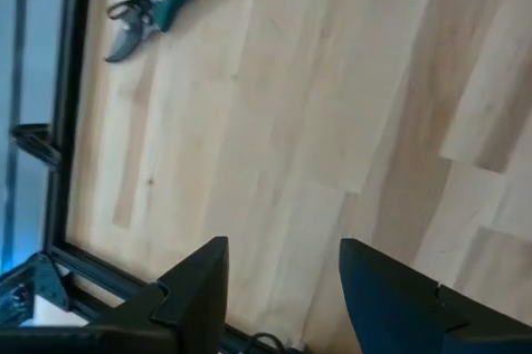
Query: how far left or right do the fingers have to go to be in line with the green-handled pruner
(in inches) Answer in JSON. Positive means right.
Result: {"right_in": -4.4}
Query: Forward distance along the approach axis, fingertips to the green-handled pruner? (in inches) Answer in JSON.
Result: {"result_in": 11.2}
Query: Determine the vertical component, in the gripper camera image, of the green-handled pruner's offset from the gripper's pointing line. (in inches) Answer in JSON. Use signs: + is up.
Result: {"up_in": 4.0}
